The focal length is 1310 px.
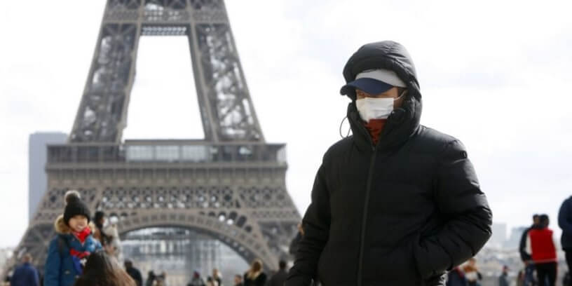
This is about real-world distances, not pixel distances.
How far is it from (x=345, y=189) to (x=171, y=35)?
173 feet

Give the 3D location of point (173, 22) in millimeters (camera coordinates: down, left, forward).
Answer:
(-5185, 4853, 56375)

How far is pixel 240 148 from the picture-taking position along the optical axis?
182 feet

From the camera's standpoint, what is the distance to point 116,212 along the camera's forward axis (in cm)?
5438

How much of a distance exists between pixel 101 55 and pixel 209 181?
23.5ft

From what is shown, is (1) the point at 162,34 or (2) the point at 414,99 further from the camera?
(1) the point at 162,34

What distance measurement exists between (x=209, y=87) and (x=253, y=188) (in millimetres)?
4694

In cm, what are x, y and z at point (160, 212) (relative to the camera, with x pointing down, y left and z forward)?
(288, 523, 5459)

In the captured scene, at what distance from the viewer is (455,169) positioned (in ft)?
18.0

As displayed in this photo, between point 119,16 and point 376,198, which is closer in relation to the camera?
point 376,198

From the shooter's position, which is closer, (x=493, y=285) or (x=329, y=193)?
(x=329, y=193)

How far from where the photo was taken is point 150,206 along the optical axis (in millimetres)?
55375

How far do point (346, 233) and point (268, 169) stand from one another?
160 feet

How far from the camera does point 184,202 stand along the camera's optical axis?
5534 centimetres

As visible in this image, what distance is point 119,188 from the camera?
180ft

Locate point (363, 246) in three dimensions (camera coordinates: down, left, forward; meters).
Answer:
(0.44, -0.33, 5.52)

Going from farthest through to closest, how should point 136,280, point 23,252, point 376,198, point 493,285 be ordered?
point 23,252 → point 493,285 → point 136,280 → point 376,198

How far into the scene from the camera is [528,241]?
15922mm

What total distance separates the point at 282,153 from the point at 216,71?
14.7 ft

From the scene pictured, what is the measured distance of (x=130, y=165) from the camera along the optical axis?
5538cm

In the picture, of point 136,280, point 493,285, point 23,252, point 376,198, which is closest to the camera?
point 376,198

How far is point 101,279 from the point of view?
673 centimetres

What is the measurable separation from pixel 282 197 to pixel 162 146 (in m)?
6.29
